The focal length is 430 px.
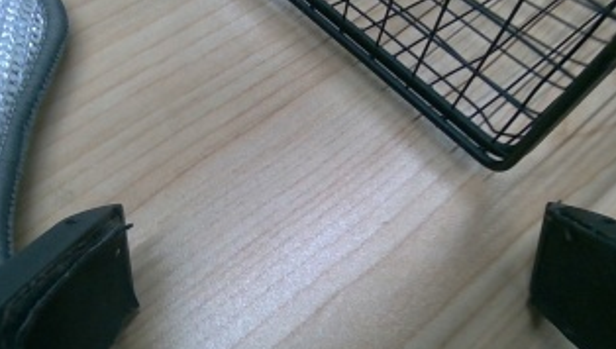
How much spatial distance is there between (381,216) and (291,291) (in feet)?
0.096

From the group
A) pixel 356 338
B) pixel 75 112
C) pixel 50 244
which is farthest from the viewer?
pixel 75 112

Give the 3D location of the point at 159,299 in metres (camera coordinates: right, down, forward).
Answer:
(-0.034, 0.029, 0.096)

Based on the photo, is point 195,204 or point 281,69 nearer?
point 195,204

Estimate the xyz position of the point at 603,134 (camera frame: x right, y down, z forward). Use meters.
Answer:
(0.081, -0.011, 0.121)

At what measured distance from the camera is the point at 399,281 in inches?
3.92

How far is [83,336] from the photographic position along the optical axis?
67 millimetres

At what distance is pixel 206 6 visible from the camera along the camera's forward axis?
5.49 inches

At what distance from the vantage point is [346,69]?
0.422 ft

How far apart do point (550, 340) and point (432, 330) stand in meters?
0.025

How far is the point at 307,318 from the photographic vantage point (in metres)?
0.095

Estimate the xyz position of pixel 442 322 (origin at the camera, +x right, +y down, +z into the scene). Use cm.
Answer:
(3.0, 3.3, 9.6)

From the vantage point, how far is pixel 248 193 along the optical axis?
0.108 metres

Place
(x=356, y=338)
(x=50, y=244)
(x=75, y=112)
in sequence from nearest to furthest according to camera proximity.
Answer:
(x=50, y=244) → (x=356, y=338) → (x=75, y=112)

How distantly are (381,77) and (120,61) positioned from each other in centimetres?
7.8

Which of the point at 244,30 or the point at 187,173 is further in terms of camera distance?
the point at 244,30

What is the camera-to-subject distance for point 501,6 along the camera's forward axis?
0.474 ft

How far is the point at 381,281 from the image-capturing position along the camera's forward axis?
0.100 m

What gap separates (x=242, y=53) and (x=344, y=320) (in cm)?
8.3

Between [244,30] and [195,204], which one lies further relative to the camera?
[244,30]

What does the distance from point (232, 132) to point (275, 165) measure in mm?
16

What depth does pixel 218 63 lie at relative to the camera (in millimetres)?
128
